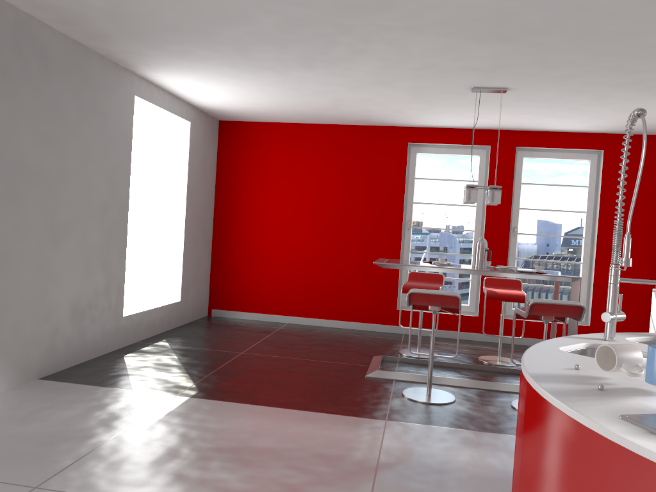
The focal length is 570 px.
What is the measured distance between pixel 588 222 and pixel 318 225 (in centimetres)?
330

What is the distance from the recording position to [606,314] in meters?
2.30

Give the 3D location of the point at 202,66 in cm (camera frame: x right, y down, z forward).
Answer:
(-109, -156, 493)

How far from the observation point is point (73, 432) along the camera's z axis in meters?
3.26

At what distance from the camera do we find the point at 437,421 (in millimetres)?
3877

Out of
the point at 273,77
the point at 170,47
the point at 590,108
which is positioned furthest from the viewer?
the point at 590,108

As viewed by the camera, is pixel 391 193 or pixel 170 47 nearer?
pixel 170 47

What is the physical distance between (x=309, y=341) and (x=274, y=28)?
3514mm

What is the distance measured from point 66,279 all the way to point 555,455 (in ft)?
13.4

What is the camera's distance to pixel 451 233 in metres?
7.17

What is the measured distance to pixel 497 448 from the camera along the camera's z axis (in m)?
3.45

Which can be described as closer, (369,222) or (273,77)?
(273,77)

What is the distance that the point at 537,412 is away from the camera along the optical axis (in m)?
1.51

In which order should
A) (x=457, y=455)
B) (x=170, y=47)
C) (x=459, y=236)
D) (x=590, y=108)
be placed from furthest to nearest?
1. (x=459, y=236)
2. (x=590, y=108)
3. (x=170, y=47)
4. (x=457, y=455)

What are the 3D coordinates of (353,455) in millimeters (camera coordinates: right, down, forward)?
(142, 1177, 3197)

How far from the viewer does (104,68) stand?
484 cm

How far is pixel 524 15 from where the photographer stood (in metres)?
3.37

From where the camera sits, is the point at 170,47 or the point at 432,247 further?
the point at 432,247

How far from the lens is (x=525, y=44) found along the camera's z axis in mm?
3869

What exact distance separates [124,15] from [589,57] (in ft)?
10.7

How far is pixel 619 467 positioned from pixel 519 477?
0.55m

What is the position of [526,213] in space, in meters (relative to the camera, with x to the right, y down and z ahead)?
(2.46, -0.41, 7.01)

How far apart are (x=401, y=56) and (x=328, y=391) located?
2.63m
